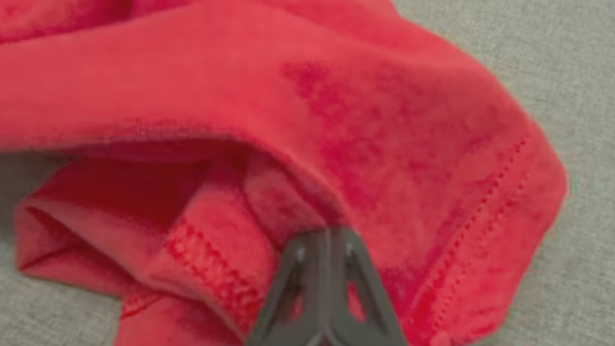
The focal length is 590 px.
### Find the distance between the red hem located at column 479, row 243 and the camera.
The red hem located at column 479, row 243 lies at roughly 0.130 metres from the camera.

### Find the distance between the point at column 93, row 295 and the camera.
The point at column 93, row 295 lies at roughly 0.142 metres from the camera.

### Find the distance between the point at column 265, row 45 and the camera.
The point at column 265, row 45 lies at roughly 0.108 metres from the camera.

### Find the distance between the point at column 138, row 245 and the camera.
The point at column 138, row 245 lies at roughly 0.119 metres from the camera.

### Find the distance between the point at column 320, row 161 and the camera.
The point at column 320, row 161 lies at roughly 0.107 metres from the camera.

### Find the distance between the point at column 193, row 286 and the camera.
The point at column 193, row 286 lies at roughly 0.101 metres from the camera.

